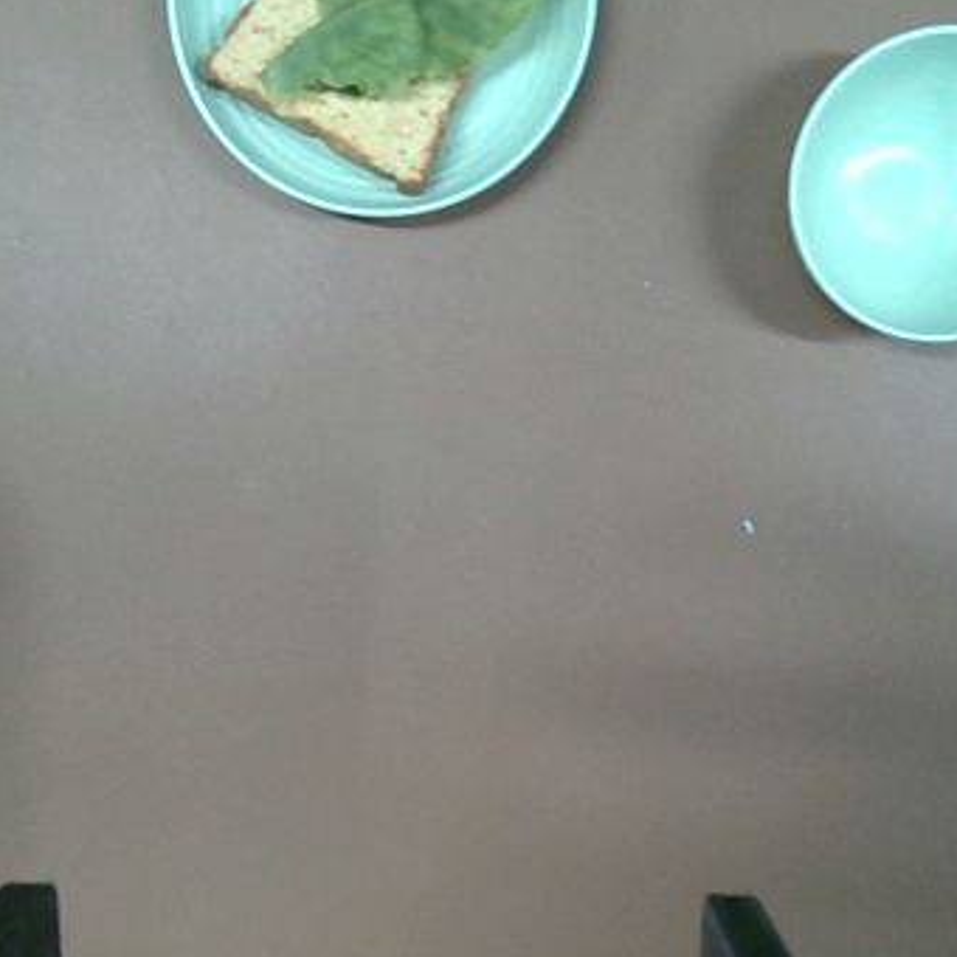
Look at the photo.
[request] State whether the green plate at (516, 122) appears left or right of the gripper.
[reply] right
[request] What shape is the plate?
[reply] Round
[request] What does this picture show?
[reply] A brownish-grey surface holds a mint-green plate with bread and a green leaf on it, a matching bowl at the right, and two dark gripper tips at the bottom edge.
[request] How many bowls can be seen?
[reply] One bowl
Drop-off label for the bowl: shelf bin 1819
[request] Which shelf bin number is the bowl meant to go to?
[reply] The bowl should go to shelf bin 1819.
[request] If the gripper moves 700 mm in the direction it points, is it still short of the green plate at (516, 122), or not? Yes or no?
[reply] No
